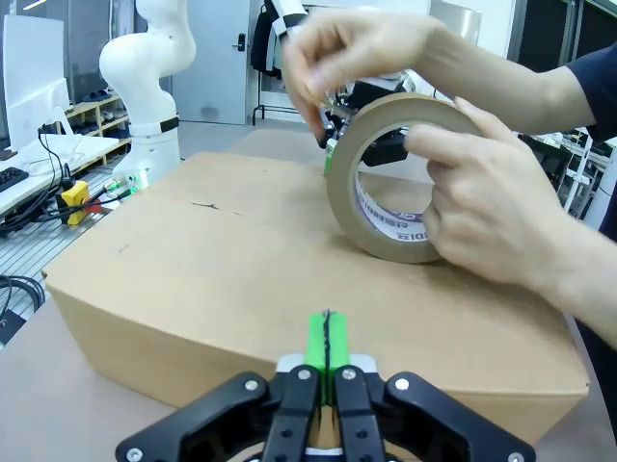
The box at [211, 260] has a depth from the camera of 22 centimeters.
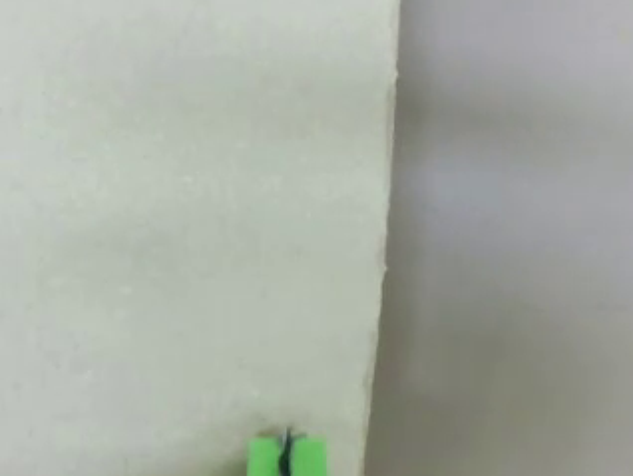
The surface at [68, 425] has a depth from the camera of 13 centimeters.
